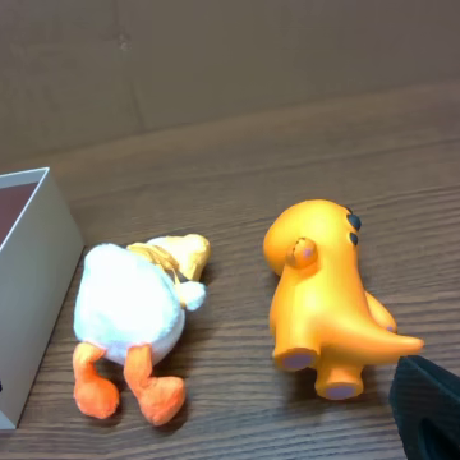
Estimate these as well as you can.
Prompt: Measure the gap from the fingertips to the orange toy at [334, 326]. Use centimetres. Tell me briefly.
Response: Around 14.5 cm to the orange toy at [334, 326].

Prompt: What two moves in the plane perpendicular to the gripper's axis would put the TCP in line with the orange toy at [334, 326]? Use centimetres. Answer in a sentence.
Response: Shift 7.6 cm right and 6.6 cm down.

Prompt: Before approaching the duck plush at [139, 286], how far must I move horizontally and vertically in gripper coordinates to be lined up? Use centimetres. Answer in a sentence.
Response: Shift 3.2 cm left and 7.2 cm down.

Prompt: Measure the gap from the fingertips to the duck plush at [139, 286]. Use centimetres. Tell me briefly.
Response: Around 17.1 cm to the duck plush at [139, 286].

